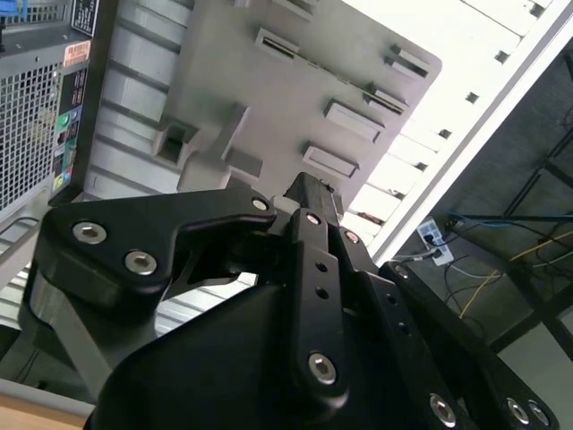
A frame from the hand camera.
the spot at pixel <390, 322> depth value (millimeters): 84
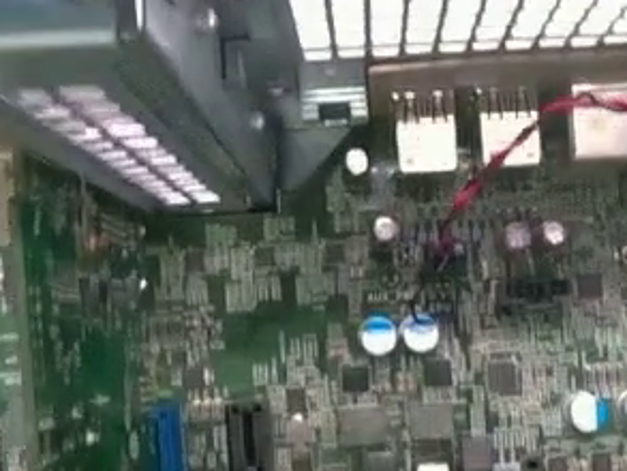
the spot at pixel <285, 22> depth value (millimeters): 142
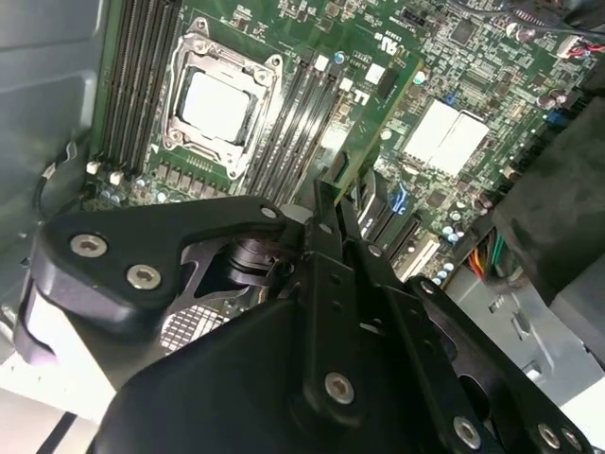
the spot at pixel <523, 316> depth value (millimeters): 235
